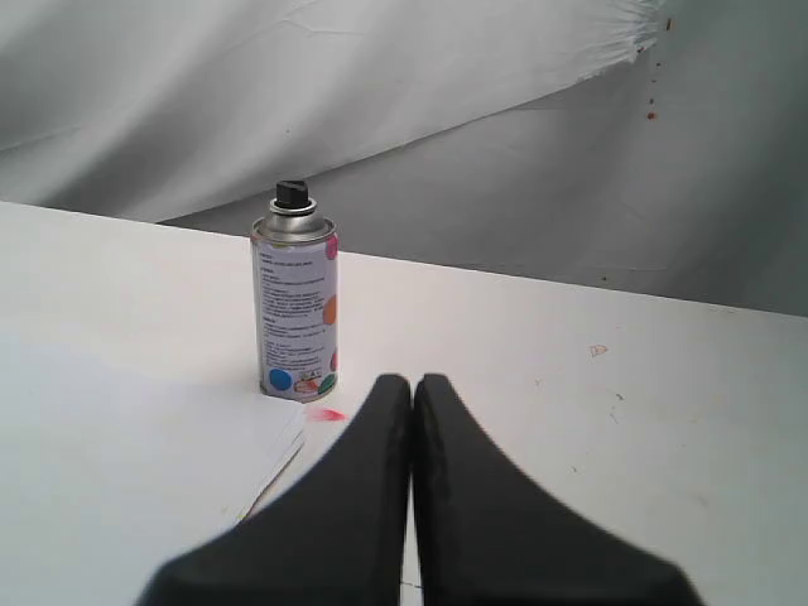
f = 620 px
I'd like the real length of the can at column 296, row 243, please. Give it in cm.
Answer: 16.3 centimeters
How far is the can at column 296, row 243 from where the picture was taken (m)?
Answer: 0.423 meters
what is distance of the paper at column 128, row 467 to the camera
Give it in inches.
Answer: 16.2 inches
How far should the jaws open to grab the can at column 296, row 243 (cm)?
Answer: 5.8 centimeters
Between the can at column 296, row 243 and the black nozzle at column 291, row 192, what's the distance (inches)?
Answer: 1.4 inches
